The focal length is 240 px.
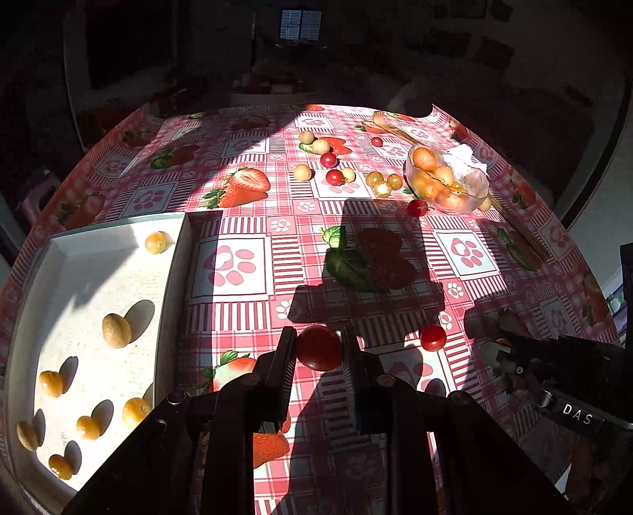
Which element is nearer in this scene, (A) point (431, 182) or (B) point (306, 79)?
(A) point (431, 182)

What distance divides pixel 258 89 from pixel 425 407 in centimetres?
191.1

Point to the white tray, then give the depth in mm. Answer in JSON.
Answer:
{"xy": [174, 277], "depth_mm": 161}

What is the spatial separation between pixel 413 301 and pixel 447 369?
0.218 ft

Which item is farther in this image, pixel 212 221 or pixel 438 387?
pixel 212 221

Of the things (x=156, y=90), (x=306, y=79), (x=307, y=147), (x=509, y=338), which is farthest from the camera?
(x=156, y=90)

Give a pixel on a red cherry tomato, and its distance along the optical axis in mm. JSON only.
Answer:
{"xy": [319, 349], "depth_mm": 115}

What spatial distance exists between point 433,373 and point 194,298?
200 millimetres

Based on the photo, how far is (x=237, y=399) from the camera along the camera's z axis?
0.227 ft

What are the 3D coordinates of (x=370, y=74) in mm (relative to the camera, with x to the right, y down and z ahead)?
(450, -1715, 1591)

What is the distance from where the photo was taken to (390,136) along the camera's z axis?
444 millimetres

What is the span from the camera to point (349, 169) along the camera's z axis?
29.2 centimetres

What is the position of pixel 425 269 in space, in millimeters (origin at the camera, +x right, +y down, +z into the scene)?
(105, -1, 225)

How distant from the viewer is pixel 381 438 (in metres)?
0.132

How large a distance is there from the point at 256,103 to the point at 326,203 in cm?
160.3

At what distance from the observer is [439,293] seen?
209mm

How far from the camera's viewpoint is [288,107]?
49.7 cm

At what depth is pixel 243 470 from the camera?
0.043 meters

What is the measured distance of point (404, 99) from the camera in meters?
1.293
